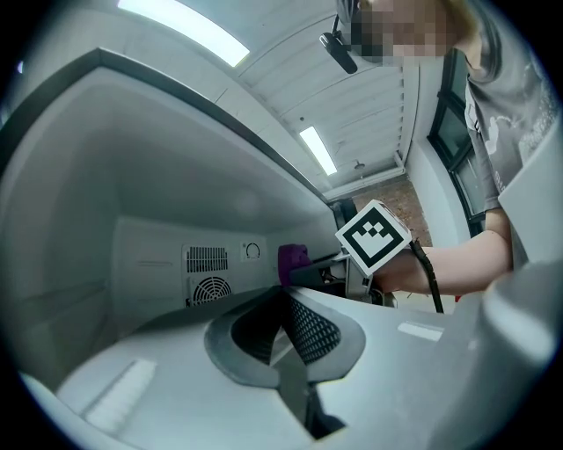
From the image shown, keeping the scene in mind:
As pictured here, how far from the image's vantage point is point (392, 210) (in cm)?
246.3

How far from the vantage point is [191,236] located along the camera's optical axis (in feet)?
0.72

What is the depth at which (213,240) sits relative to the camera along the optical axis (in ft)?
0.84

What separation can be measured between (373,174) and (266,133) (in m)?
2.71

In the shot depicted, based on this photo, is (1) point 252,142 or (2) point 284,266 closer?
(1) point 252,142

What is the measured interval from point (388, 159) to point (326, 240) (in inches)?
132.62

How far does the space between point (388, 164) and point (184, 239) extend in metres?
3.81

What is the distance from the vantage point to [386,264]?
0.13 m

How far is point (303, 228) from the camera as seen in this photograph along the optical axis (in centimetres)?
32.1

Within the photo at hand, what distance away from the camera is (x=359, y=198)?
2.92 metres

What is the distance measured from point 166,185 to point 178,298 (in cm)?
18.3

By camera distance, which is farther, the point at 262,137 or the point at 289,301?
the point at 262,137

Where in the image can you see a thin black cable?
(434, 286)

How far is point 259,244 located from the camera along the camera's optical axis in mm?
359

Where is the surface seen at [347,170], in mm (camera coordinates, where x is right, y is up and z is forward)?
(1459, 1194, 2656)

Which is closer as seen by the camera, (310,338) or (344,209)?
(310,338)

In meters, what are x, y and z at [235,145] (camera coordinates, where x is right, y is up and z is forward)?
(-0.034, 0.059, 0.088)

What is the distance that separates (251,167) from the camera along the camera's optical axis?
11.3 cm
